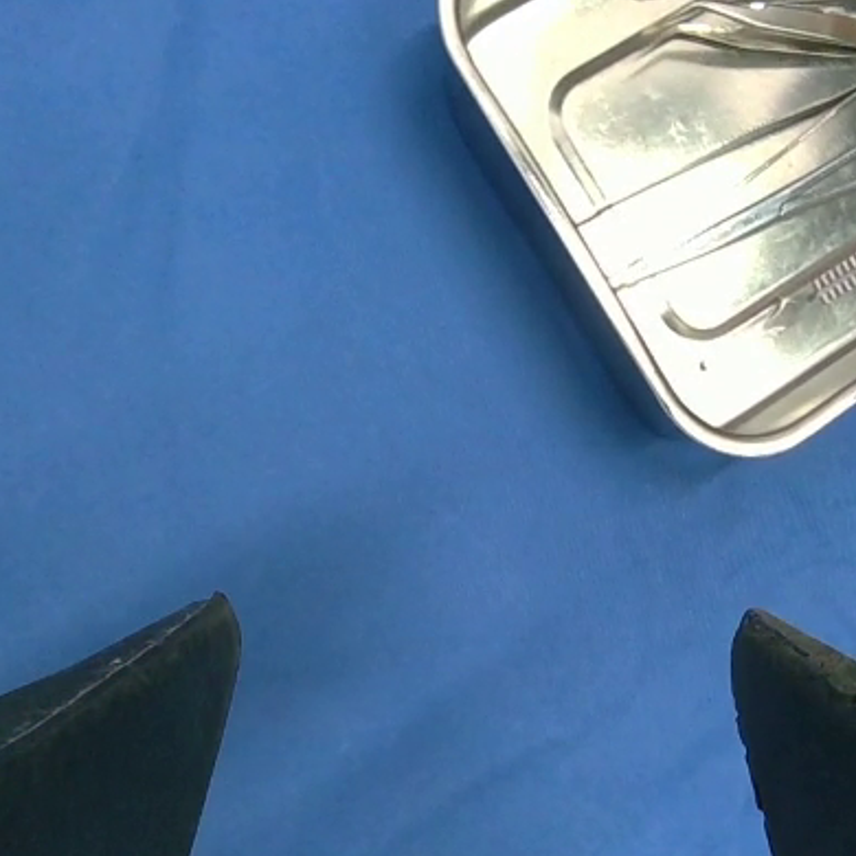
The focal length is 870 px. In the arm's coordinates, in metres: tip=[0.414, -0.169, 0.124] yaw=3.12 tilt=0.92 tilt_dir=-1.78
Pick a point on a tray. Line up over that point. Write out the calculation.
Tray: at (633, 113)
Spot straight below the gripper: (401, 595)
Error right in the picture ≈ 0.072 m
Error up in the picture ≈ 0.150 m
Picture right, in the arm's axes = (cos(yaw), sin(yaw)) = (cos(3.12), sin(3.12)) = (-1.000, 0.022)
Picture up, in the arm's axes = (-sin(yaw), cos(yaw)) = (-0.022, -1.000)
Move = error right × picture right + error up × picture up = 0.072 × (-1.000, 0.022) + 0.150 × (-0.022, -1.000) = (-0.075, -0.148) m
Goal = tip + move = (0.414, -0.169) + (-0.075, -0.148) = (0.339, -0.317) m
Length of the move = √((-0.075)² + (-0.148)²) = 0.166 m
Lined up before the move (within 0.02 m)? 0.166 ≥ 0.02, so no
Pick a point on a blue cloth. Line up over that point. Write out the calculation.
Blue cloth: at (181, 314)
Spot straight below the gripper: (401, 595)
Error right in the picture ≈ -0.062 m
Error up in the picture ≈ 0.079 m
Picture right, in the arm's axes = (cos(yaw), sin(yaw)) = (cos(3.12), sin(3.12)) = (-1.000, 0.022)
Picture up, in the arm's axes = (-sin(yaw), cos(yaw)) = (-0.022, -1.000)
Move = error right × picture right + error up × picture up = -0.062 × (-1.000, 0.022) + 0.079 × (-0.022, -1.000) = (0.060, -0.080) m
Goal = tip + move = (0.414, -0.169) + (0.060, -0.080) = (0.474, -0.249) m
Length of the move = √(0.060² + (-0.080)²) = 0.100 m
Lined up before the move (within 0.02 m)? 0.100 ≥ 0.02, so no
